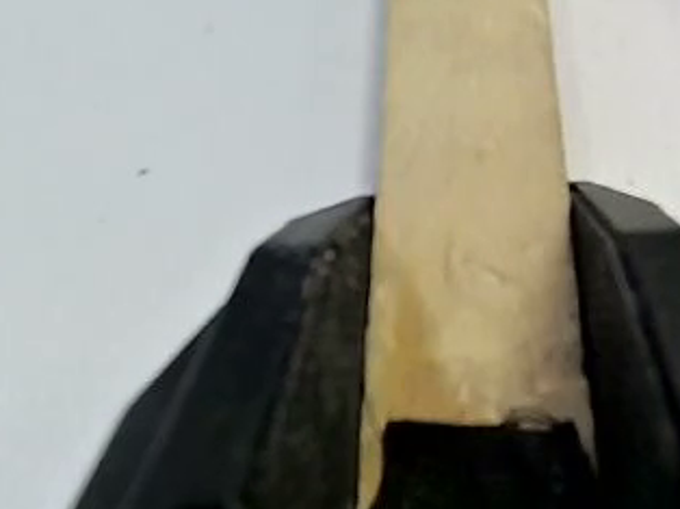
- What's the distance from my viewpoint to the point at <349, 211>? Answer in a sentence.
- The z-distance from the camera to the point at <349, 211> is 87 millimeters.
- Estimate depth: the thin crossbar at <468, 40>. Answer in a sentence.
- Seen from the camera, the thin crossbar at <468, 40> lies at a depth of 102 millimeters.
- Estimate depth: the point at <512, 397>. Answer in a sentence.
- By my estimate, the point at <512, 397> is 77 millimeters from the camera.
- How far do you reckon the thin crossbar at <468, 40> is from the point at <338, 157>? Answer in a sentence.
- Between the thin crossbar at <468, 40> and the point at <338, 157>, the distance is 31 millimeters.
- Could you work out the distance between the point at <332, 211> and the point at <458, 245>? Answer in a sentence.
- The point at <458, 245> lies at a distance from the point at <332, 211> of about 17 millimeters.
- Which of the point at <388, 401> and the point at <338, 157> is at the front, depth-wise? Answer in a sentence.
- Depth-wise, of the point at <388, 401> and the point at <338, 157>, the nearer is the point at <388, 401>.
